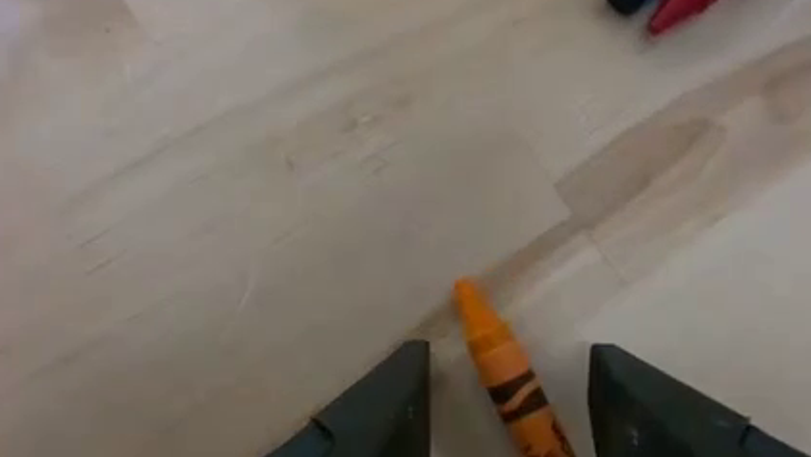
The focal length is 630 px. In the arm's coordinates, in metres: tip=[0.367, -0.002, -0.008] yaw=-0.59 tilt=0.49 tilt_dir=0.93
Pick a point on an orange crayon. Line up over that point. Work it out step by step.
Orange crayon: at (526, 440)
Spot straight below the gripper: (513, 371)
Gap right in the picture ≈ 0.001 m
Gap up in the picture ≈ -0.011 m
Picture right, in the arm's axes = (cos(yaw), sin(yaw)) = (cos(-0.59), sin(-0.59)) = (0.831, -0.556)
Picture up, in the arm's axes = (-sin(yaw), cos(yaw)) = (0.556, 0.831)
Move = gap right × picture right + gap up × picture up = 0.001 × (0.831, -0.556) + (-0.011) × (0.556, 0.831) = (-0.005, -0.010) m
New position = tip + move = (0.367, -0.002) + (-0.005, -0.010) = (0.362, -0.012) m
Length of the move = √((-0.005)² + (-0.010)²) = 0.011 m
Lined up to begin with (within 0.02 m)? 0.011 < 0.02, so yes
